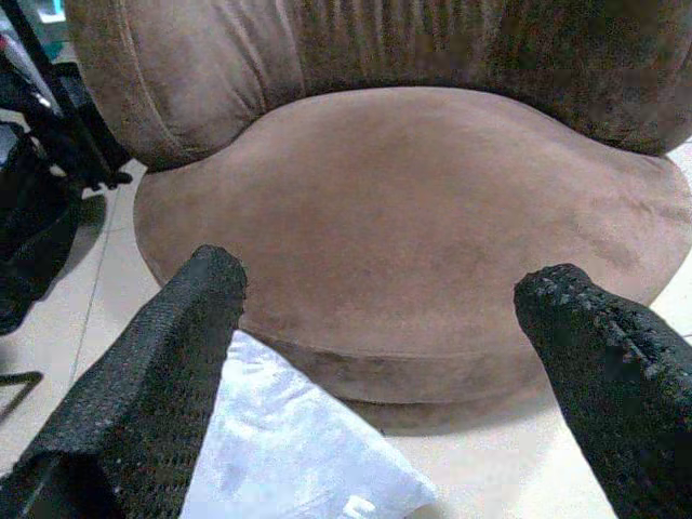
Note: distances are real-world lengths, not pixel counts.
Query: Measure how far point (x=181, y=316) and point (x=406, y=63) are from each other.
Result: 788 mm.
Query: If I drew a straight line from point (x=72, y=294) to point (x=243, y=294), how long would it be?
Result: 1110 mm.
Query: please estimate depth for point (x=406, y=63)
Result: 763 mm.
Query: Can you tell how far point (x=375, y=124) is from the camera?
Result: 670 mm.
